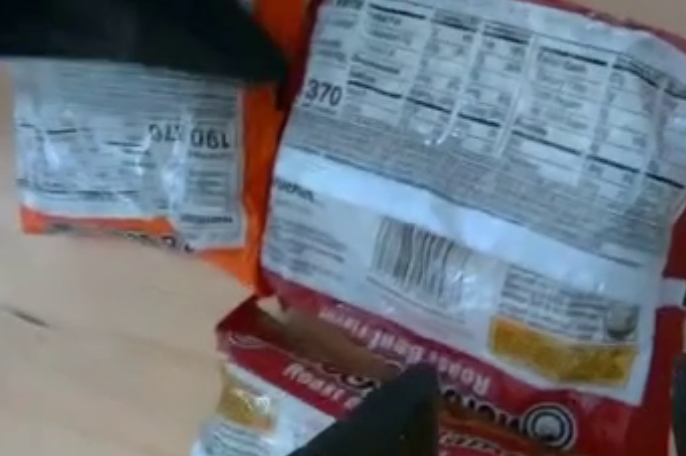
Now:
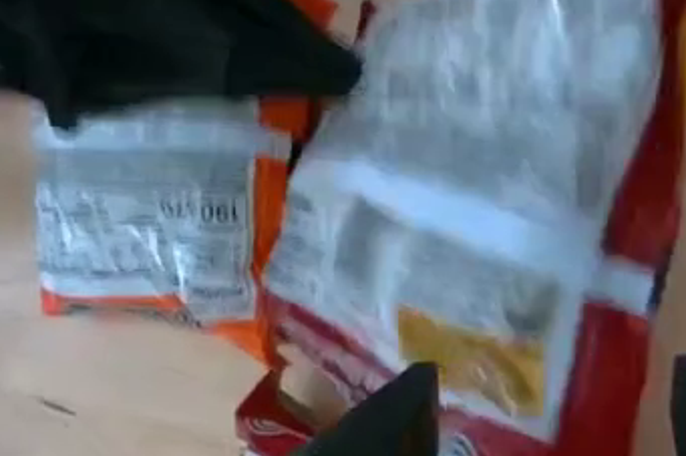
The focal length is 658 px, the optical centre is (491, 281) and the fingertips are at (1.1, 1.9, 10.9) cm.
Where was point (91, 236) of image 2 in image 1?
[75, 155]
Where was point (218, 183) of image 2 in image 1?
[208, 109]
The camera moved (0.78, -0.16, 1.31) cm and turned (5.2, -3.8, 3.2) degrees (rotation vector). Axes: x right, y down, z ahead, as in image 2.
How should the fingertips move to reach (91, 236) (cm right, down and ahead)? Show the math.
Match in image 1: (75, 155)
Lens distortion: small
Without the rotation = (75, 155) rotated by (-5.2, 3.8, -3.2) degrees = (134, 241)
Parallax in x = 134 - 91 = 43 px
Pixels from centre = 134 - 491 = -357 px
Depth = (focal length * move right - pixels from centre * move ahead) / parallax = (658 * 0.78 - (-357) * 1.31) / 43 = (513.24 - (-467.67)) / 43 = 980.91 / 43 = 22.8 cm
Right of the camera = (x - centre x) * depth / focal length = (91 - 491) * 22.8 / 658 = -13.9 cm
Down from the camera = (y - centre y) * depth / focal length = (236 - 281) * 22.8 / 658 = -1.6 cm
From the fingertips = (right, down, depth) - fingertips = (-13.9, -1.6, 22.8) - (1.1, 1.9, 10.9) = (-15.0, -3.5, 11.9) cm
Between the fingers? no
